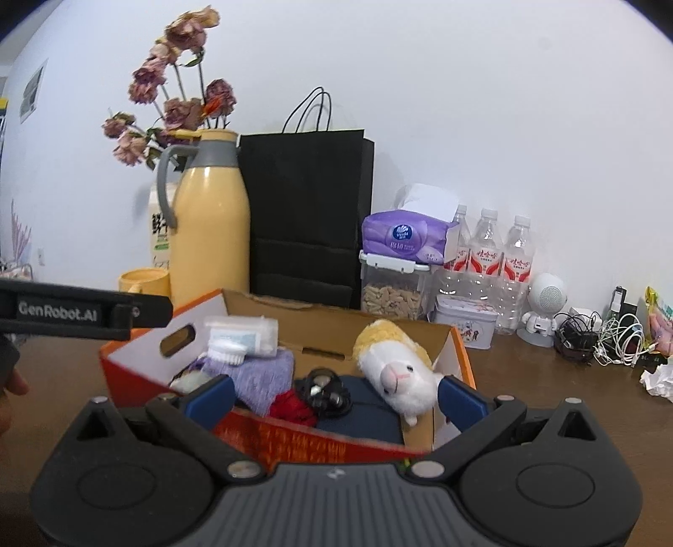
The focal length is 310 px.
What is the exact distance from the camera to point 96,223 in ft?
2.72

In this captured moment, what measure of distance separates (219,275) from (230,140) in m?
0.22

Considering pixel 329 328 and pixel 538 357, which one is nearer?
pixel 329 328

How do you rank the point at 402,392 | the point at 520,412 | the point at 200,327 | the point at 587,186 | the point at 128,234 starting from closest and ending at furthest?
the point at 520,412
the point at 402,392
the point at 200,327
the point at 587,186
the point at 128,234

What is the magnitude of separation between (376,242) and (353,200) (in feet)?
0.26

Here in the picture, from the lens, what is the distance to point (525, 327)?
0.54 metres

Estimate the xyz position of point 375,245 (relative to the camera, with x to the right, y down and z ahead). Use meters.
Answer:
(0.059, -0.092, 0.483)

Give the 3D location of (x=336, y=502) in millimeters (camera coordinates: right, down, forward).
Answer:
(0, 35, 47)

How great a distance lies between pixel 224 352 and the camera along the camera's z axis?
0.29 metres

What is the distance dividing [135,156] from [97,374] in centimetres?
42.3

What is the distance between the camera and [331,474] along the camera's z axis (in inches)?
2.16

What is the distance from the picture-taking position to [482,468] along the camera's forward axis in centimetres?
5.3

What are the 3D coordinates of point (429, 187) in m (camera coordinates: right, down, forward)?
(0.161, -0.202, 0.504)

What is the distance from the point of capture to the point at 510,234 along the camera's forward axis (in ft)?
1.69

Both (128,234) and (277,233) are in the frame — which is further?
(128,234)

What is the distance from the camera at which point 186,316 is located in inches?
14.04

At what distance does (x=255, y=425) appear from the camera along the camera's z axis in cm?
19.1

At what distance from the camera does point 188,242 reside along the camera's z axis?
0.42 meters

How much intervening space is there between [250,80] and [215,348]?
626 millimetres

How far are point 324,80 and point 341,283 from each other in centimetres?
43.0

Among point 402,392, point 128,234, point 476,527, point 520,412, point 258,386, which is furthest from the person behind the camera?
point 128,234

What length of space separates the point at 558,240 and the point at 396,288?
358 mm

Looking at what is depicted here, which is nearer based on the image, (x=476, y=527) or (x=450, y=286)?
(x=476, y=527)
